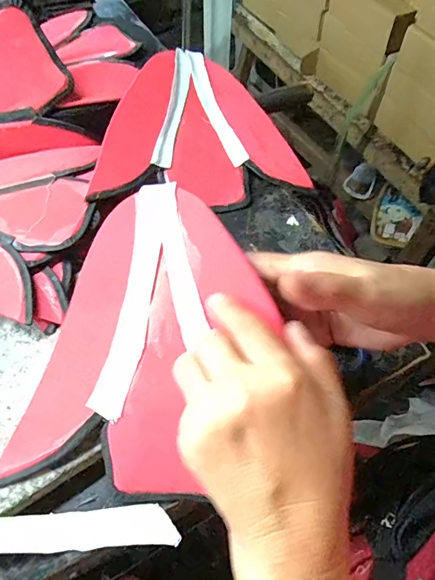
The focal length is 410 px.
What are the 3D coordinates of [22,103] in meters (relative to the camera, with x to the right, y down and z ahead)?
(-0.206, -0.197, 0.438)

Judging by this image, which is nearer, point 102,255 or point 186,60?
point 102,255

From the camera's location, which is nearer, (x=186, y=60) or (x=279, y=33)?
(x=186, y=60)

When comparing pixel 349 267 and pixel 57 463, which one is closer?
pixel 349 267

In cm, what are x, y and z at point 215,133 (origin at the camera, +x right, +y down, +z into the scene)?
(-0.2, -17.9, 47.4)

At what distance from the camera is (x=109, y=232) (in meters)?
0.307

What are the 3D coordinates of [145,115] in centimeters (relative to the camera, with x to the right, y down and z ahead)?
(-7.8, -19.0, 45.0)

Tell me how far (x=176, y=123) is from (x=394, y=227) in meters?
0.733

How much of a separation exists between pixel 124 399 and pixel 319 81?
1.029m

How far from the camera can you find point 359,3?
0.861 metres

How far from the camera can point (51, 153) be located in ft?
1.492

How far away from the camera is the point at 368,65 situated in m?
0.865

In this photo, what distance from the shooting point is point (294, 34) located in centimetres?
107.8

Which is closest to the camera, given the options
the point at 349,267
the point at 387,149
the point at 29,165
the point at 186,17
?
the point at 349,267

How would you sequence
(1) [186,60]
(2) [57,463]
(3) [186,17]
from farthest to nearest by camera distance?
1. (3) [186,17]
2. (1) [186,60]
3. (2) [57,463]

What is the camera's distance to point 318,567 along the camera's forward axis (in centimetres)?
18.5

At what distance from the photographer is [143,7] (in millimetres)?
2306

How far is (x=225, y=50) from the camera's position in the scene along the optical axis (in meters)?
1.389

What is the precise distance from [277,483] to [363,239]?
1.266 meters

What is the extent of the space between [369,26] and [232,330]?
2.995 feet

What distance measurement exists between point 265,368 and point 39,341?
226 mm

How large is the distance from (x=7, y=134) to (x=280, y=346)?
399 mm

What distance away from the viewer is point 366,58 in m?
0.898
